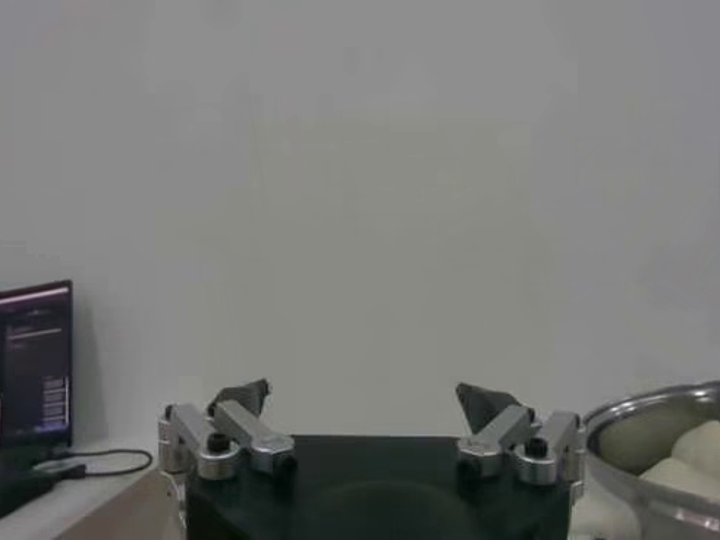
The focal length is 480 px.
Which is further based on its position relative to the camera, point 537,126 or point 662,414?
point 537,126

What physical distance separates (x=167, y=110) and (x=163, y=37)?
0.410ft

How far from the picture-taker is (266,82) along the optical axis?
750 mm

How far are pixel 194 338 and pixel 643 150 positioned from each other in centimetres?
69.5

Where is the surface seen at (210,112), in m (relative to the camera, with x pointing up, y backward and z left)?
(0.252, -0.765, 0.240)

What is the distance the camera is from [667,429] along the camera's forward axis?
0.461 metres

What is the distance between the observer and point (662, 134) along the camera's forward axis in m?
0.642

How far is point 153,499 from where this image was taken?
1.881 ft

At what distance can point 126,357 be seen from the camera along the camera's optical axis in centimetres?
76.5

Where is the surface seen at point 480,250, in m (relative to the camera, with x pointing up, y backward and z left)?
(0.028, -0.680, -0.167)

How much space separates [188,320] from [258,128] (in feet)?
1.051

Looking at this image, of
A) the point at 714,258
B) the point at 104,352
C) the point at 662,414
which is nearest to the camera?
the point at 662,414

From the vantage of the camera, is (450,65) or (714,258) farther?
(450,65)

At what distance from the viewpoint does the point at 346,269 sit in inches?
28.04

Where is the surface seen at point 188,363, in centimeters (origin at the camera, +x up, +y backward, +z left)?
(-14.6, -74.6, 26.9)

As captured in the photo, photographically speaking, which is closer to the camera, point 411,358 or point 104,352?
point 411,358

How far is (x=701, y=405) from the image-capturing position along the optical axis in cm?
46.3

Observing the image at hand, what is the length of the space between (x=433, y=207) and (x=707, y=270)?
35.8 centimetres

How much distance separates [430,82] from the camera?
70.4cm

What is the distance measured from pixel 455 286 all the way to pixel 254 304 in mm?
301

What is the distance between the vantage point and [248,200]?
0.746 meters

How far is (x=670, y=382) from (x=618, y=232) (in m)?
0.204

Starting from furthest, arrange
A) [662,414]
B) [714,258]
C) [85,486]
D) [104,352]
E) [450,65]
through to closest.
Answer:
[104,352] → [450,65] → [714,258] → [85,486] → [662,414]
